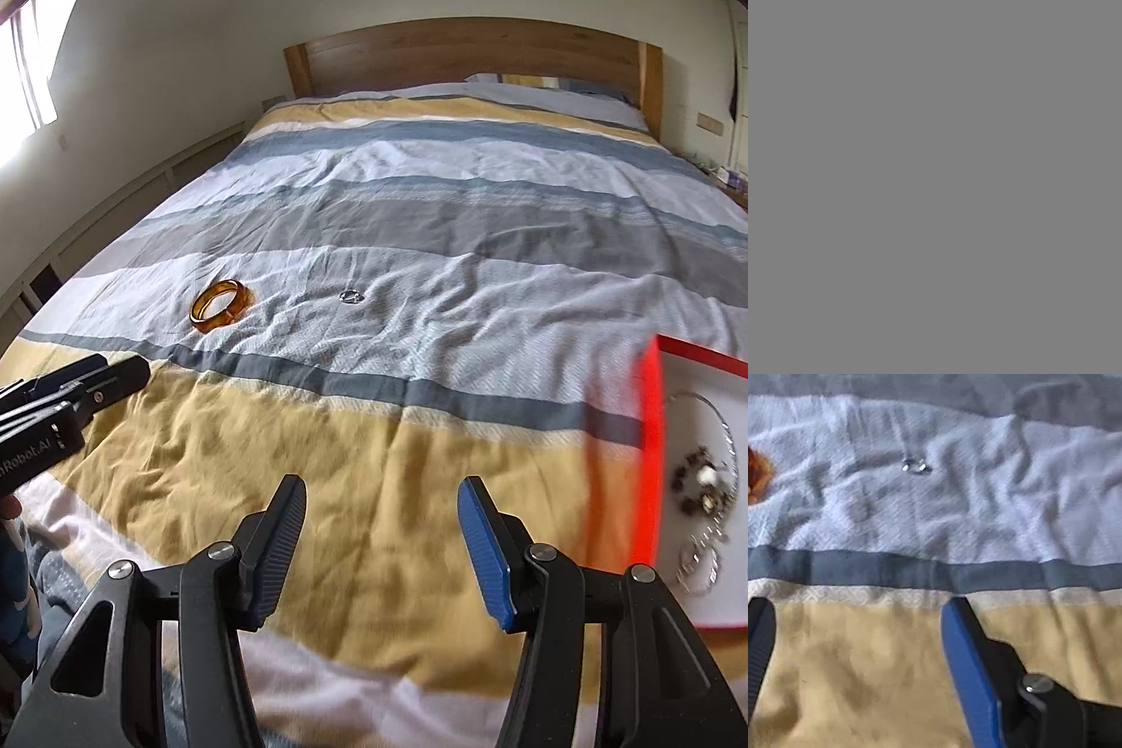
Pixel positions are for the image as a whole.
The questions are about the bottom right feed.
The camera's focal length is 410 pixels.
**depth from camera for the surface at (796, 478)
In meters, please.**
around 0.287 m

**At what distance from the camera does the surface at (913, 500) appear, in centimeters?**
around 30.5 cm

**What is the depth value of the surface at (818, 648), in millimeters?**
around 217 mm

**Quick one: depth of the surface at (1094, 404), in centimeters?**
around 45.5 cm

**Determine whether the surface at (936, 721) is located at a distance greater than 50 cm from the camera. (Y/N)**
N

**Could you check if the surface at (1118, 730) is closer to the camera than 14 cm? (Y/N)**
Y

